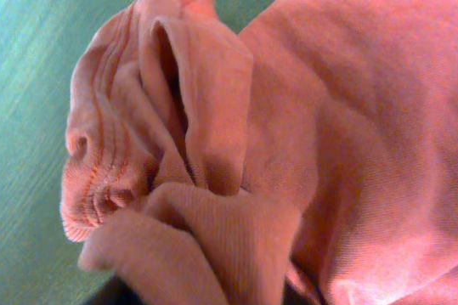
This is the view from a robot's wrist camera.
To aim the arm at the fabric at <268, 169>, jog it 35 mm to the right and 6 mm up.
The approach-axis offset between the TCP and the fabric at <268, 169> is 48 mm.
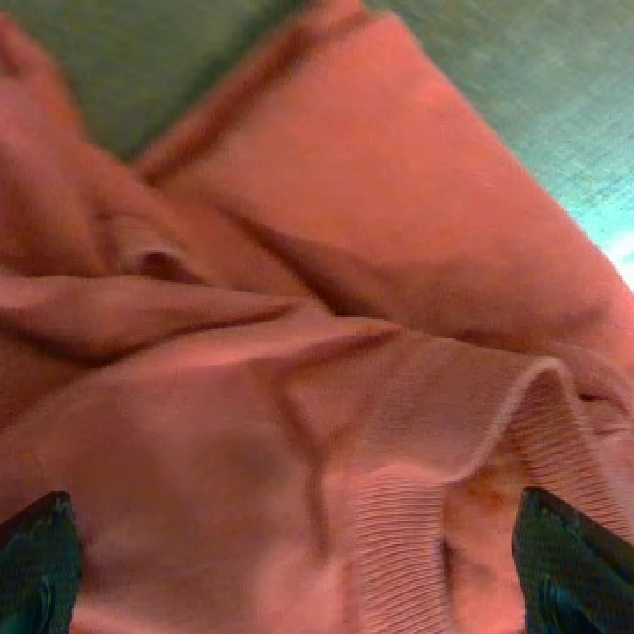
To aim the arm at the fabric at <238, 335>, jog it 13 mm to the left and 12 mm up.
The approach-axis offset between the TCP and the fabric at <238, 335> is 43 mm.
